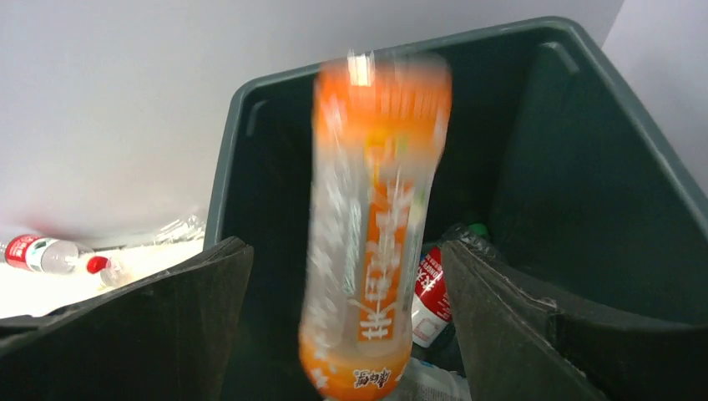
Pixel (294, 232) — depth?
32.4 centimetres

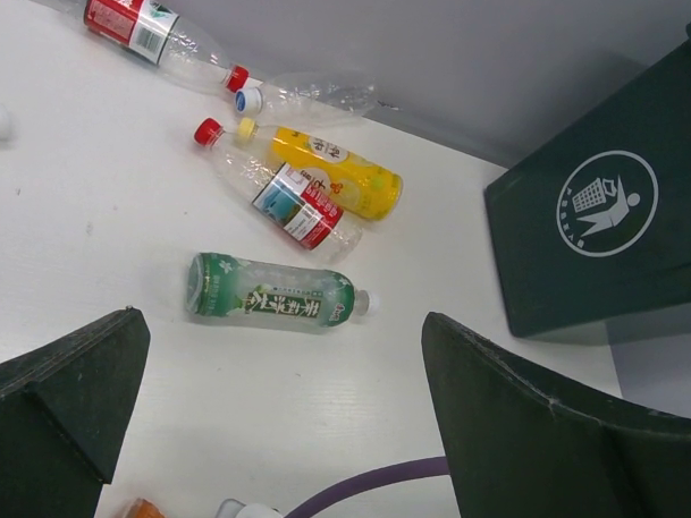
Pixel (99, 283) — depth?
46.5 centimetres

